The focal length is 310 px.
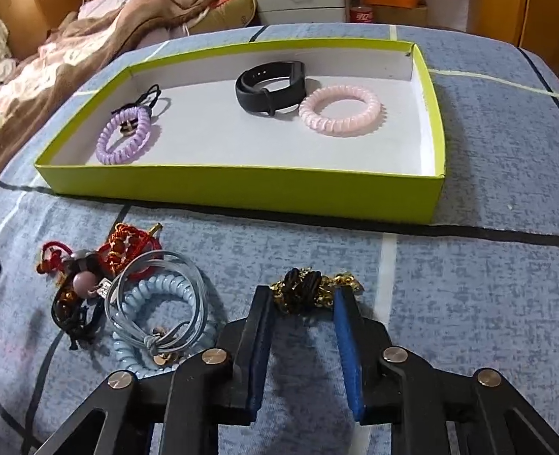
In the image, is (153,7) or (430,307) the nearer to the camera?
(430,307)

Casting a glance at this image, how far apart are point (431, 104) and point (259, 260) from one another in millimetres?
124

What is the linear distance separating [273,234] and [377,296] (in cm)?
5.7

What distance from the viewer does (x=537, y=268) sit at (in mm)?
109

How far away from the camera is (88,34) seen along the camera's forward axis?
1.071 metres

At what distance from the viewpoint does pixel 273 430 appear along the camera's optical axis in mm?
99

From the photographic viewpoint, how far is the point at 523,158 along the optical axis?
14.8 cm

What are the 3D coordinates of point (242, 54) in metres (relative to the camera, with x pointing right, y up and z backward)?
(-0.034, 0.146, -0.235)

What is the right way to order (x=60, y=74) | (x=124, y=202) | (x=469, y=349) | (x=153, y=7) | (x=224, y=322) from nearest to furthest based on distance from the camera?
(x=469, y=349)
(x=224, y=322)
(x=124, y=202)
(x=60, y=74)
(x=153, y=7)

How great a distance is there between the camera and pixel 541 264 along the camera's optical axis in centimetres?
10.9

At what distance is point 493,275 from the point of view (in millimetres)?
114

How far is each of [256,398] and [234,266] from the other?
0.260 feet

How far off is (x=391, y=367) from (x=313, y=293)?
0.054 meters

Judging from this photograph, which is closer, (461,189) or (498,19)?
(461,189)

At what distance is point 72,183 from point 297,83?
17.2 cm

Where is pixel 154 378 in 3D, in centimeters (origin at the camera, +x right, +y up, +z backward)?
(-3.4, -4.0, -7.1)

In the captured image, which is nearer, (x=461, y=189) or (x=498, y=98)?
(x=461, y=189)

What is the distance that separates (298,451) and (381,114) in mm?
194

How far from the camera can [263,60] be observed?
23.5 centimetres

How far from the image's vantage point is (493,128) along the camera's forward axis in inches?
6.59

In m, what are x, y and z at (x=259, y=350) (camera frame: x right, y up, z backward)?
(-0.006, -0.034, -0.084)

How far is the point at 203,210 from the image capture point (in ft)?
0.546

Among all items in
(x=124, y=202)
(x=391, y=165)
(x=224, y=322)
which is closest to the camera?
(x=224, y=322)
